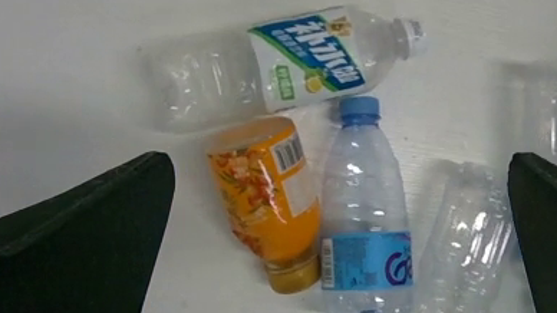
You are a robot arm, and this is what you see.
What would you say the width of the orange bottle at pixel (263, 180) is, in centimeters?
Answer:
I'd estimate 5.8cm.
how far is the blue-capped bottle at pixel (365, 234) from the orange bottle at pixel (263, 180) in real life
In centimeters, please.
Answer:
I'd say 7.8cm.
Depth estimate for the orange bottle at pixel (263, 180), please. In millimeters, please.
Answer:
About 356mm.
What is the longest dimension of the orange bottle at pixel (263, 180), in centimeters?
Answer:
About 12.1cm.
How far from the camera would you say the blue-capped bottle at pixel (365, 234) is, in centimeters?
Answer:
Roughly 37.6cm.
